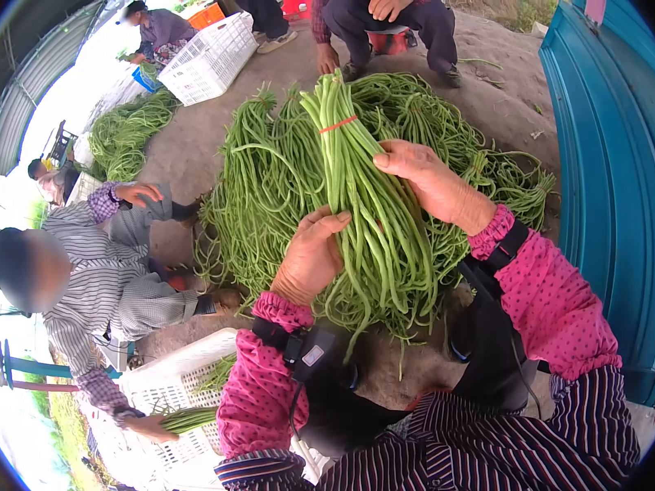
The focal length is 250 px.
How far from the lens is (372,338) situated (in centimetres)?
68.8

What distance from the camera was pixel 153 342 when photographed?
0.93m

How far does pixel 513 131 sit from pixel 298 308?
993 mm

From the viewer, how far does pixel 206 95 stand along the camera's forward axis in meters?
1.19

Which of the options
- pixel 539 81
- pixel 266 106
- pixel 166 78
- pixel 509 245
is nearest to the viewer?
pixel 509 245

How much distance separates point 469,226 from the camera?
0.828 feet

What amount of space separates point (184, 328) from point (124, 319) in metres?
0.35

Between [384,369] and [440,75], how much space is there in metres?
1.14

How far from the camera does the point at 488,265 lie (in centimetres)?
24.6

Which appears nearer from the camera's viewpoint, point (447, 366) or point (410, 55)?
point (447, 366)

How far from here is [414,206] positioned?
305 millimetres

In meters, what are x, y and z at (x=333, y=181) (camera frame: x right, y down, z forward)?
(0.006, -0.071, 0.273)

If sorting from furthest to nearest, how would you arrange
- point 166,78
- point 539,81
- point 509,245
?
point 166,78 > point 539,81 > point 509,245

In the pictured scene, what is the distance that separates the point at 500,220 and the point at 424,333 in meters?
0.51

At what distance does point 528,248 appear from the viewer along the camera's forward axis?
0.20m

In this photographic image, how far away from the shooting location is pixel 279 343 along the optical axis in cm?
27.4

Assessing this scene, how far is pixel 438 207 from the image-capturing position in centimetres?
26.3

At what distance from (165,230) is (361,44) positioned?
1202 millimetres

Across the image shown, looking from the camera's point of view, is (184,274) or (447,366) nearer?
(447,366)

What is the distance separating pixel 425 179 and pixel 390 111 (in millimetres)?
587

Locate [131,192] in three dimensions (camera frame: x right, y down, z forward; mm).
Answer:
(-565, -149, 550)

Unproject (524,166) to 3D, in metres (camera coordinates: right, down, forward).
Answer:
(0.702, -0.274, 0.661)

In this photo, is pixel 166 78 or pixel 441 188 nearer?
pixel 441 188
